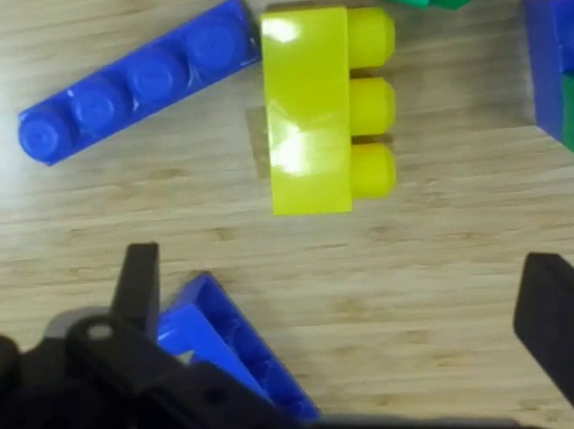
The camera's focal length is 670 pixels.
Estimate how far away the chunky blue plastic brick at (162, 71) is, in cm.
32.3
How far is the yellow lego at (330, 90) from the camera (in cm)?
31.0
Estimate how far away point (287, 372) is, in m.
0.386
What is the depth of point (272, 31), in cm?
29.4
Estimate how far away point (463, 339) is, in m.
0.370
